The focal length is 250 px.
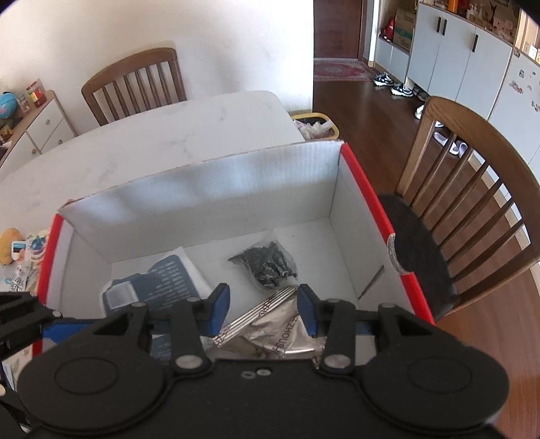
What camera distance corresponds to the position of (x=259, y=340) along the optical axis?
0.176 meters

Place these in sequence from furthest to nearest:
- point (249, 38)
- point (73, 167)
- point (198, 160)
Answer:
1. point (249, 38)
2. point (73, 167)
3. point (198, 160)

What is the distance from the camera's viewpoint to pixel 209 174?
7.89 inches

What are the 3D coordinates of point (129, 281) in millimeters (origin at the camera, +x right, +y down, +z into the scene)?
(-114, 42, 187)

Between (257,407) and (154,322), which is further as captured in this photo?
(154,322)

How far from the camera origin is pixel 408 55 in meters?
1.576

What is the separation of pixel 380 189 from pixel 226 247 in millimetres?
1263

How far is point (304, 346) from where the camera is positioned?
17.0cm

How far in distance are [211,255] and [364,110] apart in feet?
6.409

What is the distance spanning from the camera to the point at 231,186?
0.708 feet

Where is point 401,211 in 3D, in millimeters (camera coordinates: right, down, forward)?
(398, -57, 654)

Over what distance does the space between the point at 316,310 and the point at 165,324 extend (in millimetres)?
62

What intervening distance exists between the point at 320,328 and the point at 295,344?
0.271 feet

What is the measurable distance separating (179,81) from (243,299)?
3.412 ft

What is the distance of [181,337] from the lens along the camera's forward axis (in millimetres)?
68

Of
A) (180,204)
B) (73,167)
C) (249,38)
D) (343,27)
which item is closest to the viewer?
(180,204)

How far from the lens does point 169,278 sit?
19.3 centimetres

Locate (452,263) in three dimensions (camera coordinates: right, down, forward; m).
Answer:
(0.509, 0.090, 0.539)

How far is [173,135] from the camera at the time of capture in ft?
1.327

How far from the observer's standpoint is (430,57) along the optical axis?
1323 millimetres

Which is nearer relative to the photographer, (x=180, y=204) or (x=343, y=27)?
(x=180, y=204)

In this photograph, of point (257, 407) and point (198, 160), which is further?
point (198, 160)

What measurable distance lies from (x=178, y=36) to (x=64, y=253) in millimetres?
1053
